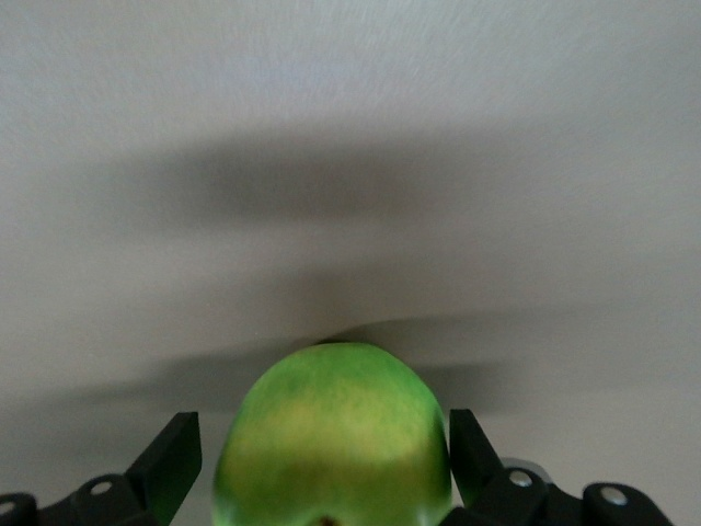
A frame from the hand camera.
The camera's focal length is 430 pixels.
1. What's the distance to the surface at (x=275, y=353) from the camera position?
About 17.4 centimetres
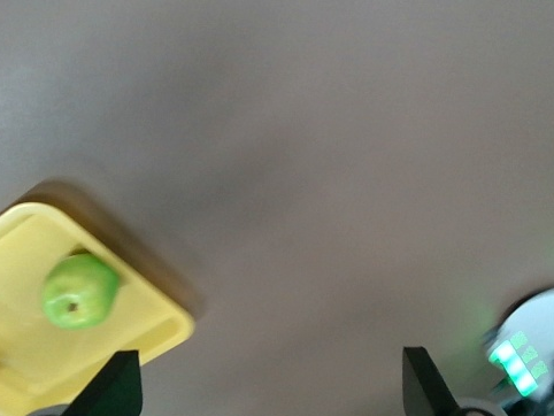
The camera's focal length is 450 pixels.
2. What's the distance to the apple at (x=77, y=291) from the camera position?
About 49.4 centimetres
